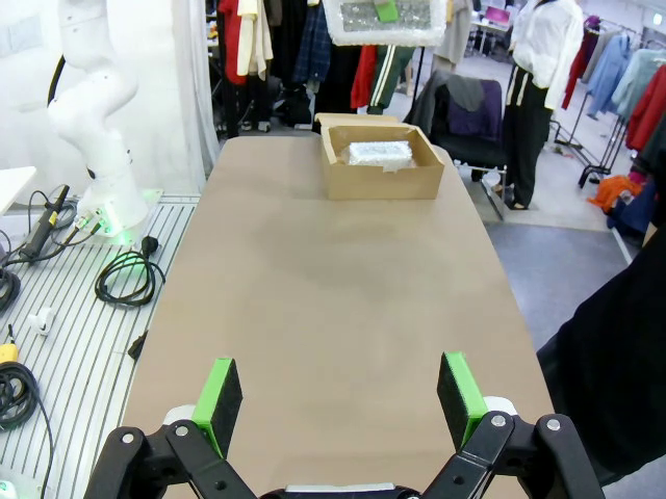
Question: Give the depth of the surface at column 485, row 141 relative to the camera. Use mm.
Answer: 2248 millimeters

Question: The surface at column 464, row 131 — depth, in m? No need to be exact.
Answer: 2.33 meters

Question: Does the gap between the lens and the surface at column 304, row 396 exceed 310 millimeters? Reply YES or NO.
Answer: YES

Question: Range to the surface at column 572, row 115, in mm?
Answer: 3908 millimeters

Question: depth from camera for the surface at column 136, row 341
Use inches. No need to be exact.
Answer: 25 inches

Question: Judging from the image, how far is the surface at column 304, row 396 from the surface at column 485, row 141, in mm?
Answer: 2254 millimeters

